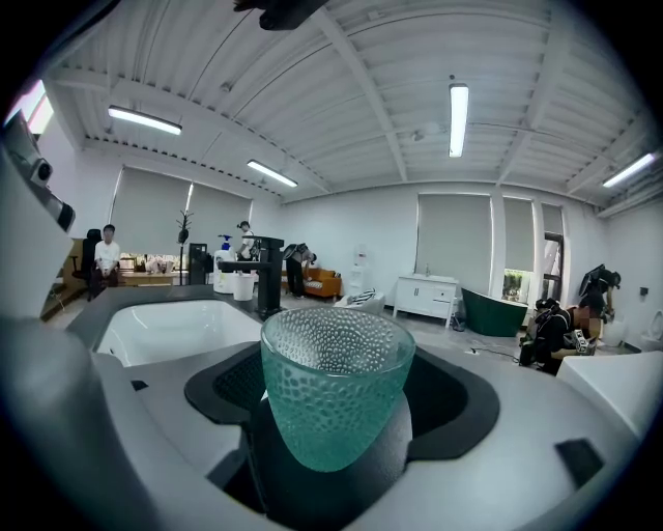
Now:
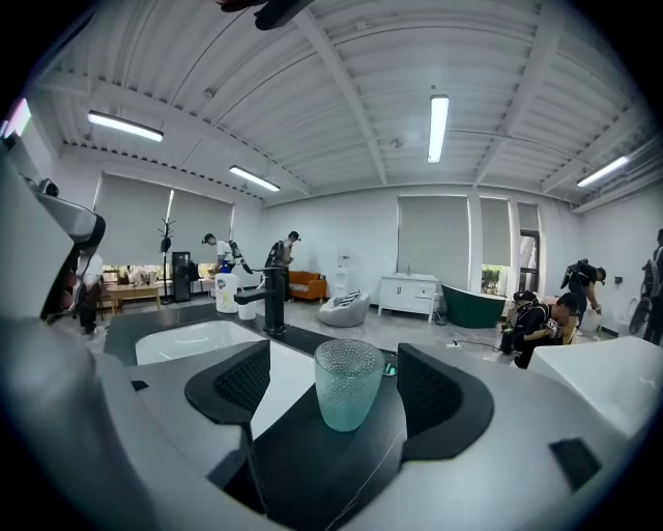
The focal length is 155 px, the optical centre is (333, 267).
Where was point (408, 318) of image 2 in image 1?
[425, 322]
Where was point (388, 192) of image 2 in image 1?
[409, 189]
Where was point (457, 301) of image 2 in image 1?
[477, 306]
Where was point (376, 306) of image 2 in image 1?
[391, 307]
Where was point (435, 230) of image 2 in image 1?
[457, 230]
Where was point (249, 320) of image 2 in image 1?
[243, 301]
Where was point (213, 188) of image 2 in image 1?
[232, 183]
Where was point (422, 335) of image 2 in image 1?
[438, 340]
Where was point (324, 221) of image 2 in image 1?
[342, 218]
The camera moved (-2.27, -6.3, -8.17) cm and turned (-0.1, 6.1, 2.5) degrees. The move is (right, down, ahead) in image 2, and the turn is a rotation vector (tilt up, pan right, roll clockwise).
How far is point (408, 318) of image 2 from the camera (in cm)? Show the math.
Match in image 1: (425, 322)
Lens distortion: too large to triangulate
Estimated depth ≈ 261.5 cm
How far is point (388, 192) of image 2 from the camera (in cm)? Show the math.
Match in image 1: (409, 189)
Lens distortion: too large to triangulate
Estimated depth ≈ 324.3 cm
